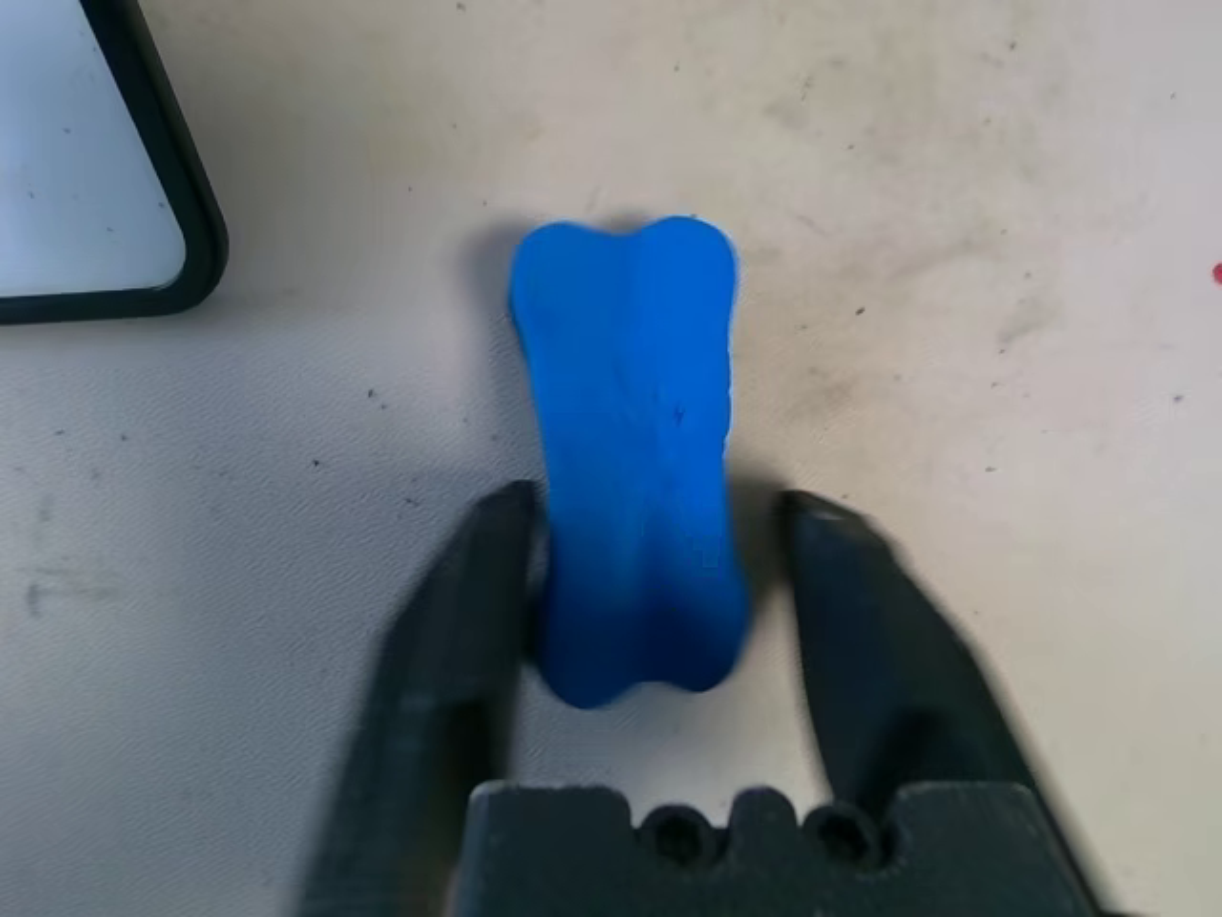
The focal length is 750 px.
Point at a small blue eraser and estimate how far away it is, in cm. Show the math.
Pixel: (631, 362)
Endpoints: (620, 234), (642, 683)
Span in the image = sqrt((642 - 620)^2 + (683 - 234)^2) = 450 px
Real span ≈ 6.9 cm
Depth = focal length * real span / span in the image = 750 * 6.9 / 450 = 11.5 cm
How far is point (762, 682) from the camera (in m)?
0.13
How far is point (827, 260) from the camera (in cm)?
12.9
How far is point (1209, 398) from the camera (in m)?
0.13
